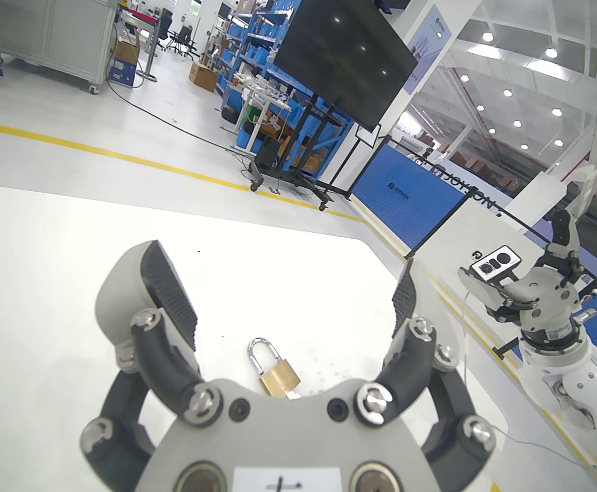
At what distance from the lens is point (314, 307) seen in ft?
1.33

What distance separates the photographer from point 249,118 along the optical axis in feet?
10.23

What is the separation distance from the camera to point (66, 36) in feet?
5.55

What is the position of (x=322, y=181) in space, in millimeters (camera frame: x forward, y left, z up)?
(3333, -340, 918)

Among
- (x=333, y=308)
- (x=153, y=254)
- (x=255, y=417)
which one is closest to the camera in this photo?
(x=255, y=417)

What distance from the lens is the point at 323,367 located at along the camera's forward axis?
1.062 ft

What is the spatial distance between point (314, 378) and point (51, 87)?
293.4 cm

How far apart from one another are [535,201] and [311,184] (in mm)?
4421

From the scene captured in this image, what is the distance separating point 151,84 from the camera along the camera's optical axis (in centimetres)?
306.4

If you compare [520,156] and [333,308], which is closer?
[333,308]

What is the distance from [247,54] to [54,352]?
212.96 inches

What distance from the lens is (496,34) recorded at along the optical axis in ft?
11.02

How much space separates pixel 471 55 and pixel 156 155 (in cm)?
532.4

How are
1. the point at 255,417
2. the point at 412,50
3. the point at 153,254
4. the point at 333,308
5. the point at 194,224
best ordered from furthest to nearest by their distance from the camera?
the point at 412,50, the point at 333,308, the point at 194,224, the point at 153,254, the point at 255,417

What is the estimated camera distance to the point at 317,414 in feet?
0.19

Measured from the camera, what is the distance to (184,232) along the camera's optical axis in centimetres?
36.9

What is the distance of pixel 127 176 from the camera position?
1.45 metres

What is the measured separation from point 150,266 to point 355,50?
2.44 meters

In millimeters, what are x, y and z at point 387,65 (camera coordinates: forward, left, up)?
(2067, -806, 1631)

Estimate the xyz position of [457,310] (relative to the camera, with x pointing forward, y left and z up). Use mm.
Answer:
(2619, -1805, -730)

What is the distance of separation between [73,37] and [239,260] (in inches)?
113.68

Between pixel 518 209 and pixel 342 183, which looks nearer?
pixel 342 183
